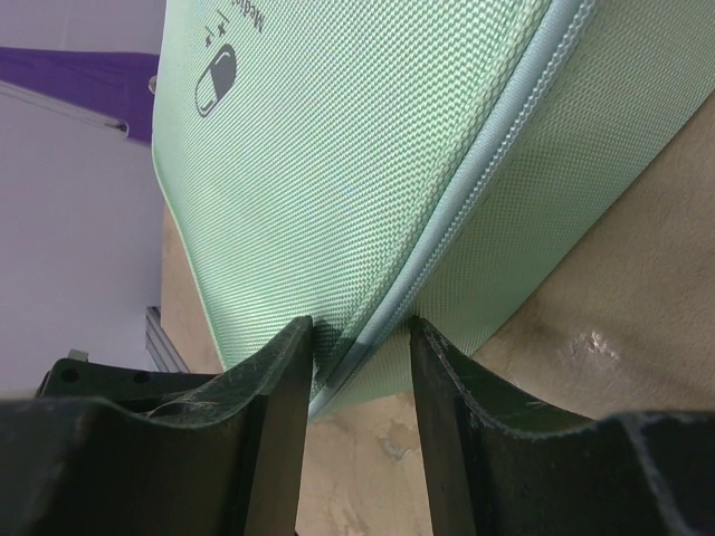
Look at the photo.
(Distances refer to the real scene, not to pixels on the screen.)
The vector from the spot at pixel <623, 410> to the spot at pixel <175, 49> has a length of two hundred fifty-five millimetres.
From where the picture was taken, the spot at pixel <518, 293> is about one hundred sixty-eight millimetres away.
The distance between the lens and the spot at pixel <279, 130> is one hundred forty-two millimetres.
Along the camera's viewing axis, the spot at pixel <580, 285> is one hundred sixty-two millimetres out.
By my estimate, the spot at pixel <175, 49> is two hundred twenty-two millimetres from the camera.
